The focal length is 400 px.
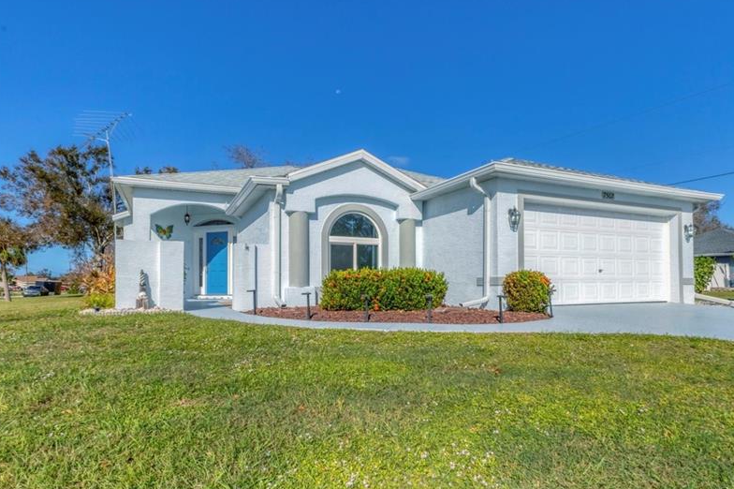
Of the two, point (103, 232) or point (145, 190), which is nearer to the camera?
point (145, 190)

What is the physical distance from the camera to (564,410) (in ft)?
10.6

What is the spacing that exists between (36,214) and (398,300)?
2916 cm

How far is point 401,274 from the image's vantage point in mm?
9804

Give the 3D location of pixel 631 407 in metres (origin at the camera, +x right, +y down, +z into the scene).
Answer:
(2.25, 1.38, 3.31)

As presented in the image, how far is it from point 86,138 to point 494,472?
2725 cm

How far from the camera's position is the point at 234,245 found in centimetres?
1093

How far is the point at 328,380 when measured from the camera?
400 cm

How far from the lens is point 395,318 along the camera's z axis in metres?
8.75

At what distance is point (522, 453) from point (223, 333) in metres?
5.17

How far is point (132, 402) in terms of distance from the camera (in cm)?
343

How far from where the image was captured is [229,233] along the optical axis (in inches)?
582

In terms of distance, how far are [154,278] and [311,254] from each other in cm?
407

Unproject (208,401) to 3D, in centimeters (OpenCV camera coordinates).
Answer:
(-136, 136, 345)

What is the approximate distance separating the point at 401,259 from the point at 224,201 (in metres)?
6.62

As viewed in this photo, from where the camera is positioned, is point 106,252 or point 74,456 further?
point 106,252

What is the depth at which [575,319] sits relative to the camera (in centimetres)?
839

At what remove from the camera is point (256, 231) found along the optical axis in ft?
40.6

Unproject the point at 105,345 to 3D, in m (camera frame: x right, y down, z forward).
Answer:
(-3.62, 1.40, 5.60)

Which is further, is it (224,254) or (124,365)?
(224,254)

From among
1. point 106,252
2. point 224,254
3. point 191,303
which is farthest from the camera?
point 106,252

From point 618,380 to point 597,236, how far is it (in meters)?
8.46

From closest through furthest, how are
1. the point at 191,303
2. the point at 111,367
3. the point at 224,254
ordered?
the point at 111,367 < the point at 191,303 < the point at 224,254
